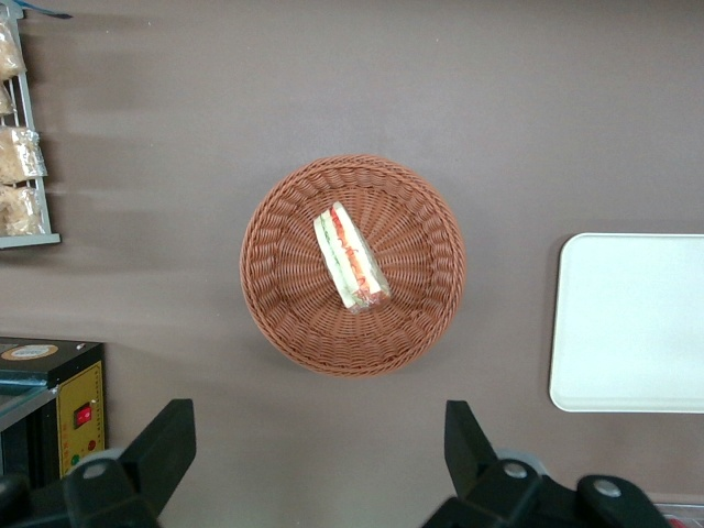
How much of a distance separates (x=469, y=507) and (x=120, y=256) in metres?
0.643

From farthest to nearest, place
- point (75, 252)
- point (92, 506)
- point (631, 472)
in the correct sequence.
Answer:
point (631, 472), point (75, 252), point (92, 506)

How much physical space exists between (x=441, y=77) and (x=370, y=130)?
0.389 ft

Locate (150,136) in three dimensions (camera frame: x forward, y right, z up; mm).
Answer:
(589, -284, 184)

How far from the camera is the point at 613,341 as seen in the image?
2.043 ft

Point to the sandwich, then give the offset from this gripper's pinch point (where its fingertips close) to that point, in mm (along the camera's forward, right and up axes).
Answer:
(352, 259), offset (345, 9, 65)

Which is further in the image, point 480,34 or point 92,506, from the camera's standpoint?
point 480,34

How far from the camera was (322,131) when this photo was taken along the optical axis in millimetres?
586

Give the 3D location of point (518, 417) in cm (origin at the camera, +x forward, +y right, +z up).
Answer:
(64.3, 24.8, -22.4)

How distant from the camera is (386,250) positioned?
0.585m

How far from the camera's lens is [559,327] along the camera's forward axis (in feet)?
2.035

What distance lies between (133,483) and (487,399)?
605mm

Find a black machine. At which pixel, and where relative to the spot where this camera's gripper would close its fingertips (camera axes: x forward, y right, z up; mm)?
(44, 408), offset (363, -374, -120)

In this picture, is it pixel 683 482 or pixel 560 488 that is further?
pixel 683 482

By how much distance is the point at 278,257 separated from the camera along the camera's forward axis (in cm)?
60.0

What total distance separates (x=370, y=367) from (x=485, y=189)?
0.294m

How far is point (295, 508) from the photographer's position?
666mm

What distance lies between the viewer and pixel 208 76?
0.577 meters

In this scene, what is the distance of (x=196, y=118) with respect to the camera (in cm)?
58.5

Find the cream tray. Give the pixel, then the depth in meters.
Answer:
(633, 320), 0.618 meters

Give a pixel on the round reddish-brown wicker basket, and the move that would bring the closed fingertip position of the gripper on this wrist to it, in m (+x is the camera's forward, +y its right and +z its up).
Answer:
[275, 275], offset (0.438, -0.100, 0.044)
